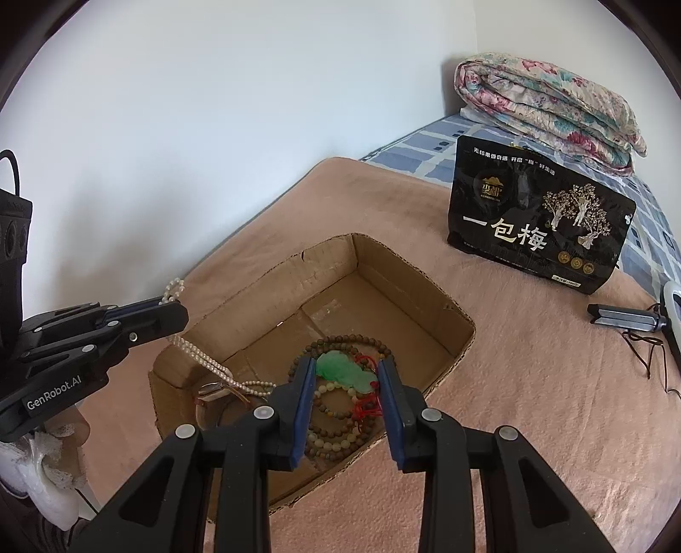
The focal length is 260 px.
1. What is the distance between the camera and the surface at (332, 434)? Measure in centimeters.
20.0
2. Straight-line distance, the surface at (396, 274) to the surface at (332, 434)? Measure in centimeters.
16.0
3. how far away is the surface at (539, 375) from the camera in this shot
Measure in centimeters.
20.2
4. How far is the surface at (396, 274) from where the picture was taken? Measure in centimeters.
25.1
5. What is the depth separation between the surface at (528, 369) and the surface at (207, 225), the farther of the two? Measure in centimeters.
16.0
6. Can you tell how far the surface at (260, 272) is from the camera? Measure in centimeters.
33.6
